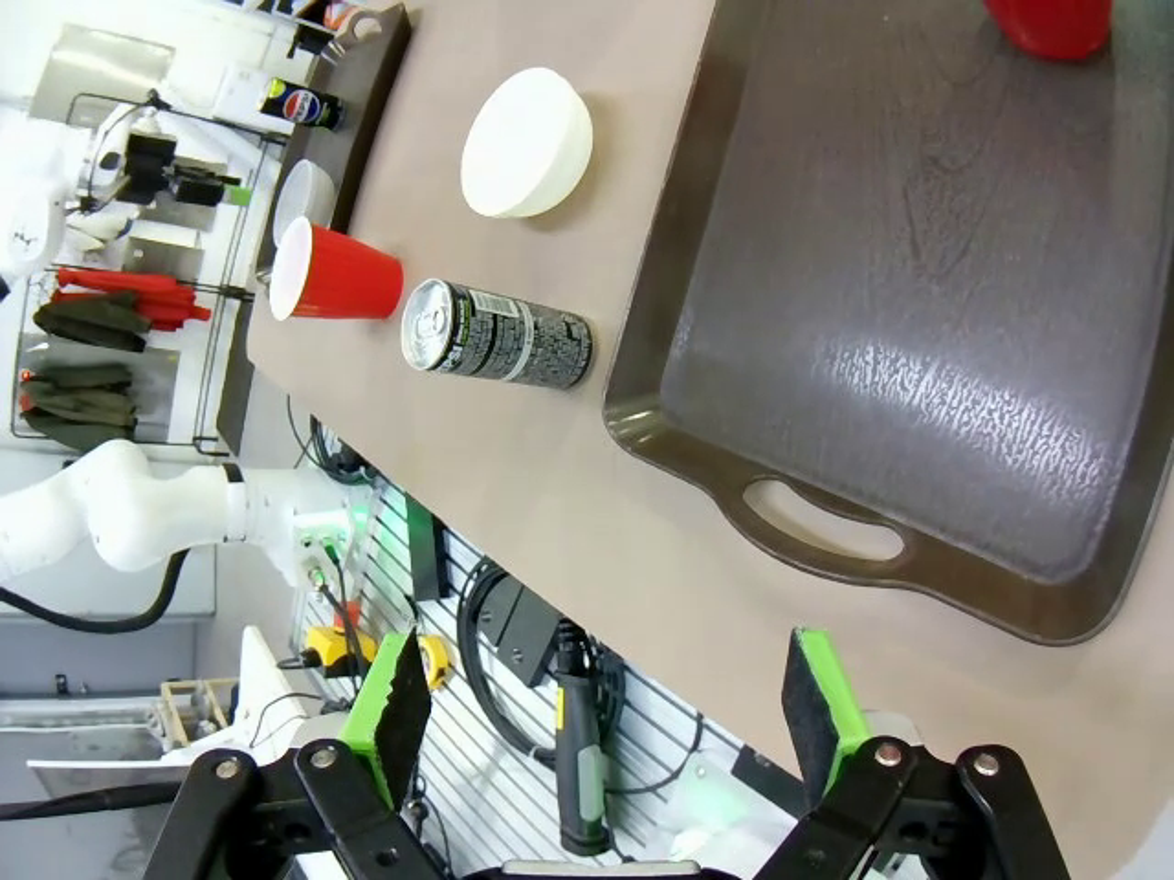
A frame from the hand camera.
In this image, the depth of the red cup at (327, 275) is roughly 54.5 cm.
From the image, the width of the can at (463, 330) is estimated at 4.8 cm.
The camera is separated from the bowl at (527, 147) by 41.6 cm.
